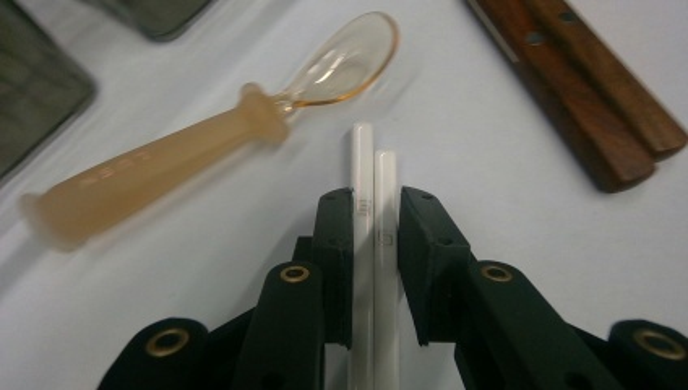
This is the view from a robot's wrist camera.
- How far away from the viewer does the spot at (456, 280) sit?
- It's 71 millimeters away.
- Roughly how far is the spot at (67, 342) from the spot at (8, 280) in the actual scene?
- ~30 millimeters
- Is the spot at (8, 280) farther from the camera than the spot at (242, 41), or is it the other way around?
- That's the spot at (242, 41).
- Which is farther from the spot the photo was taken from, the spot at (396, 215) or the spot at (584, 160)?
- The spot at (584, 160).
